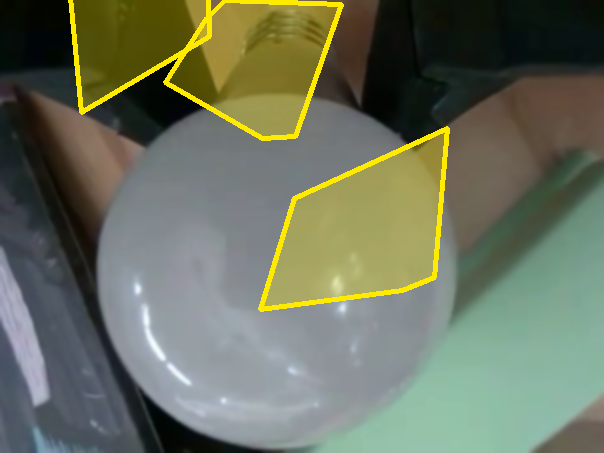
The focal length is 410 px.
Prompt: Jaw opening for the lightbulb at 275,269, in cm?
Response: 5.4 cm

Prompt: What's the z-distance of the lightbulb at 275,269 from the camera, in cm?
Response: I'd say 5.7 cm.

